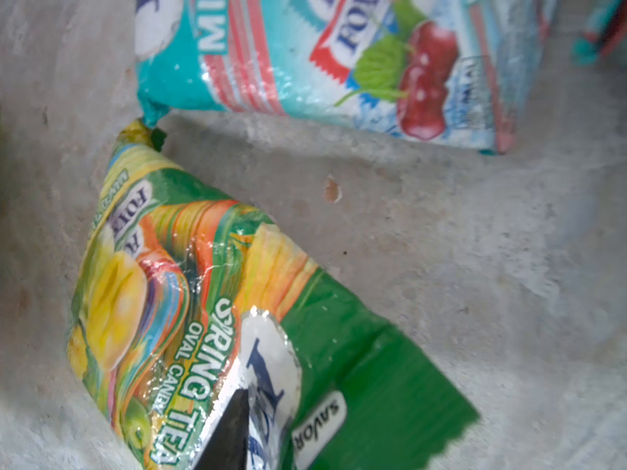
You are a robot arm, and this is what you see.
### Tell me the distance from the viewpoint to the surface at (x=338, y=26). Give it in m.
0.091

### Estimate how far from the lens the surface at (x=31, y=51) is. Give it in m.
0.142

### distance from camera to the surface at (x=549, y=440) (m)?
0.115

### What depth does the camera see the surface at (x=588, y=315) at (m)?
0.111

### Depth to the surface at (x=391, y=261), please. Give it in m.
0.120

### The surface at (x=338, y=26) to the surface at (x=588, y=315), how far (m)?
0.132

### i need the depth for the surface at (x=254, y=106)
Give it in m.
0.099

